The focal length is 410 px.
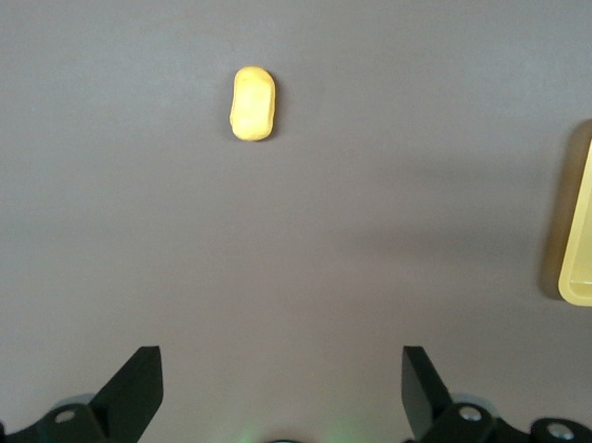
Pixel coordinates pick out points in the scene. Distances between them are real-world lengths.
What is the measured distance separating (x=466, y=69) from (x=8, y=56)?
619 millimetres

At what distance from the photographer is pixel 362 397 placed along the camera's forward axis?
649mm

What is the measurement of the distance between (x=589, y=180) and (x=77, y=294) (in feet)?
2.498

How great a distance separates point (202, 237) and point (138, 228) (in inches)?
3.85

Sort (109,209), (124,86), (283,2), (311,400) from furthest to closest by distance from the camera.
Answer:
(311,400) > (109,209) > (124,86) > (283,2)

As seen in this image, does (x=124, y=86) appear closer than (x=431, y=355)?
Yes

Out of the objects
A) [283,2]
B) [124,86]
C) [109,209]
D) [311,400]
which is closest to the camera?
[283,2]

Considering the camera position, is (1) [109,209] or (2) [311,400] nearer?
(1) [109,209]

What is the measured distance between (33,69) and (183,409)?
56.5cm

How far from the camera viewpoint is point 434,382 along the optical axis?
12.1 centimetres

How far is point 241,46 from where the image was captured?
541mm

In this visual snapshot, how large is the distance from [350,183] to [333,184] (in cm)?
2.4

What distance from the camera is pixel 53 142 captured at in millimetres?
594

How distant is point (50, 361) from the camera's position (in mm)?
686

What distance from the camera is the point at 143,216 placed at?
0.609 metres

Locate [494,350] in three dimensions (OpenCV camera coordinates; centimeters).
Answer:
(30.3, 19.8, 61.1)

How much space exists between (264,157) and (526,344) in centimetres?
48.0

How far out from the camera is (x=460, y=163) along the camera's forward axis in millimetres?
550

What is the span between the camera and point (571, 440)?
91 mm

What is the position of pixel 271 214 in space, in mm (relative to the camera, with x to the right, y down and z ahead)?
(-35, -11, 591)

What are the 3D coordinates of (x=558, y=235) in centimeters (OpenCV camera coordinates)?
(37.1, 1.9, 56.1)

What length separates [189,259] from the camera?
24.37 inches
